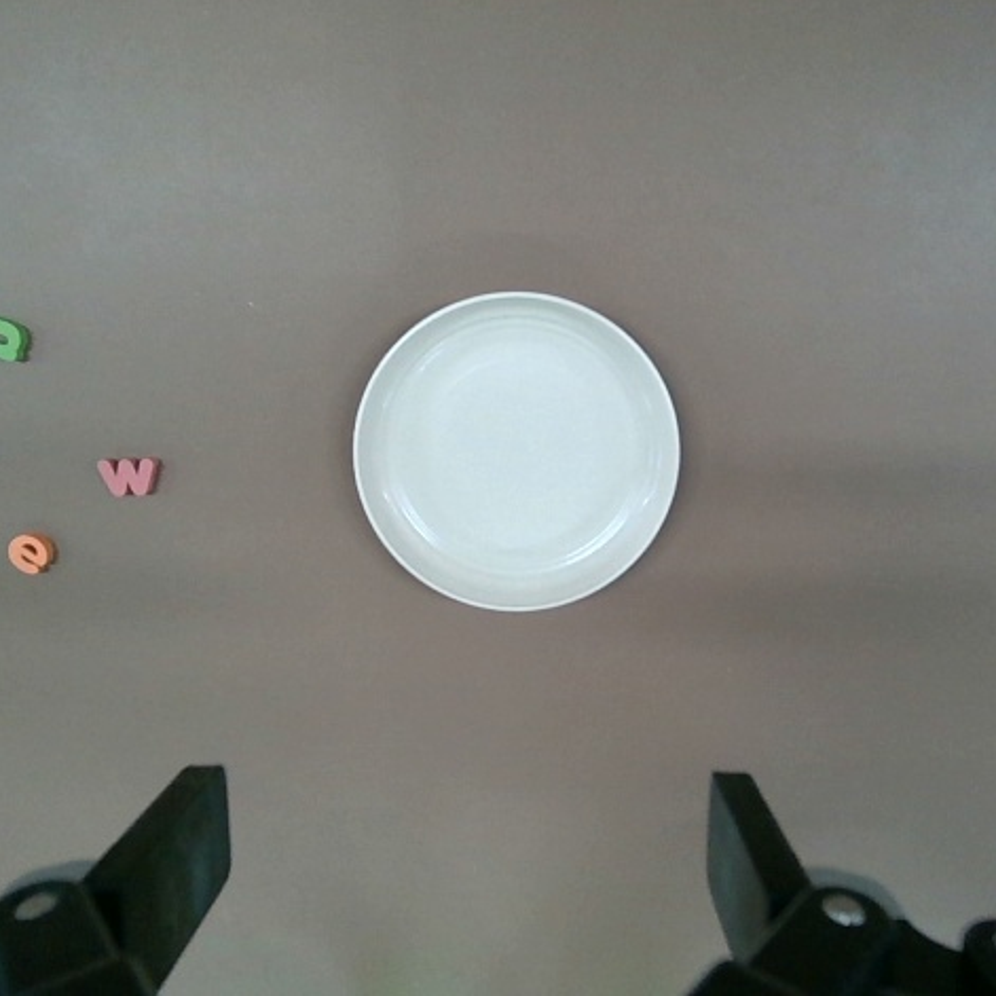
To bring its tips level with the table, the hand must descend three hundred seventy millimetres.
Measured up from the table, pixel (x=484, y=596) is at nineteen millimetres.
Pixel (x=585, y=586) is eighteen millimetres above the table.
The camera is five hundred fourteen millimetres above the table.
